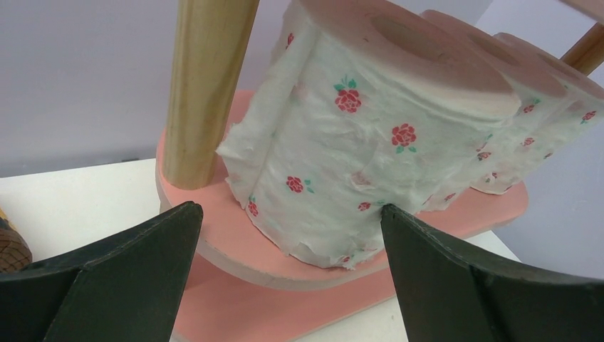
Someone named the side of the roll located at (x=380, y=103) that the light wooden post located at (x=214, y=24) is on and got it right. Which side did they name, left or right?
Left

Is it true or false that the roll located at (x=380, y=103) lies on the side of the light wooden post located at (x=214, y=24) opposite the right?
False

